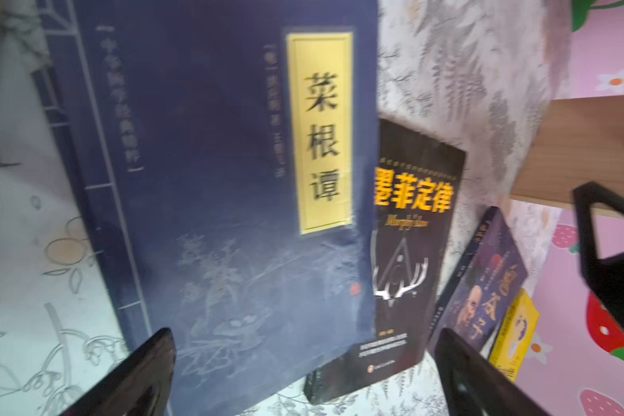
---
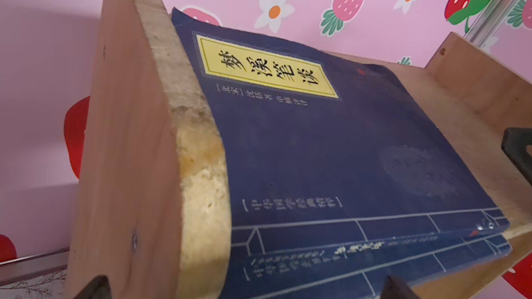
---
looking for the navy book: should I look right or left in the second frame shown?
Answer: right
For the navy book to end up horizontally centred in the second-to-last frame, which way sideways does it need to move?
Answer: right
